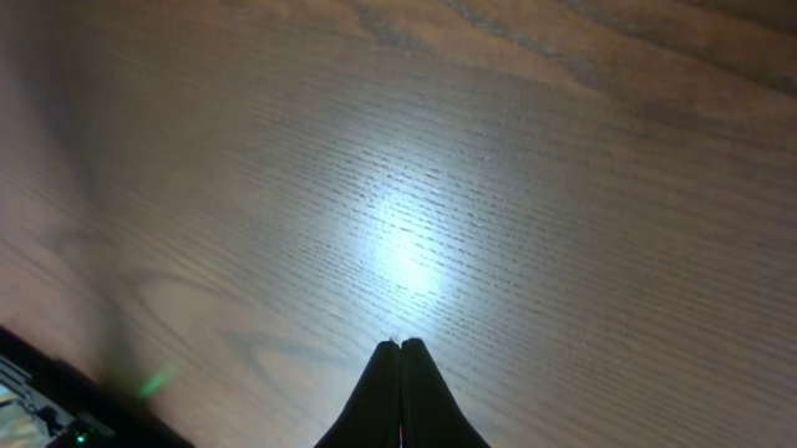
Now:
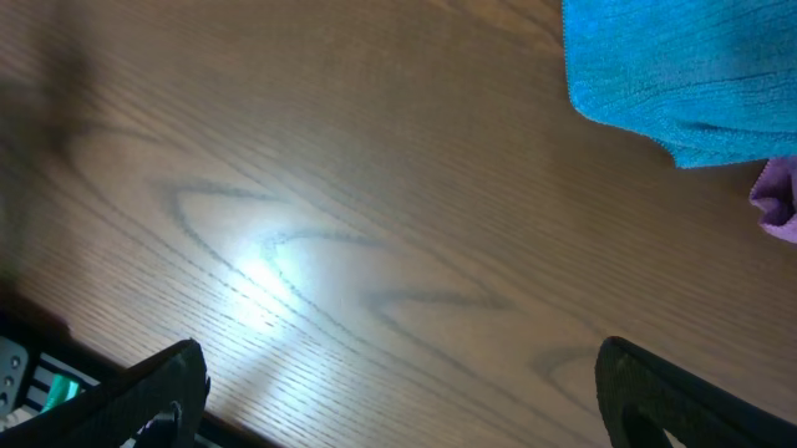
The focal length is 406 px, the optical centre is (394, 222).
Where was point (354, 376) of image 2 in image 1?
out of view
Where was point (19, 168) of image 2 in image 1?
[113, 311]
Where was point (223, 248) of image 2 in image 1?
[310, 406]
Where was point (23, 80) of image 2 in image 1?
[85, 229]
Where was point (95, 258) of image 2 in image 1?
[197, 395]
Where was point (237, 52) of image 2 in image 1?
[266, 190]
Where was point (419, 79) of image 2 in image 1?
[534, 216]
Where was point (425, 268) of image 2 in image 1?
out of view
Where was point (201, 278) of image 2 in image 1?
[295, 429]
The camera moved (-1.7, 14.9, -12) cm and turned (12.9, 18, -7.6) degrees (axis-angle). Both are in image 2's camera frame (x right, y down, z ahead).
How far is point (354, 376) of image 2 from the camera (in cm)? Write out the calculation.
Match in image 1: out of view, so can't triangulate
Estimated depth ≈ 32.9 cm
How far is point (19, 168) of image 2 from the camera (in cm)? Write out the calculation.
Match in image 1: (113, 311)
Lens distortion: small
Without the rotation = (113, 311) rotated by (-12.9, -18, 7.6) degrees = (-206, 401)
Parallax in y = 401 - 168 = 233 px
Pixels from centre = 401 - 222 = 179 px
Depth = (focal length * move down - pixels from centre * move ahead) / parallax = (406 * 14.9 - 179 * (-12)) / 233 = (6049.4 - (-2148)) / 233 = 8197.4 / 233 = 35.2 cm
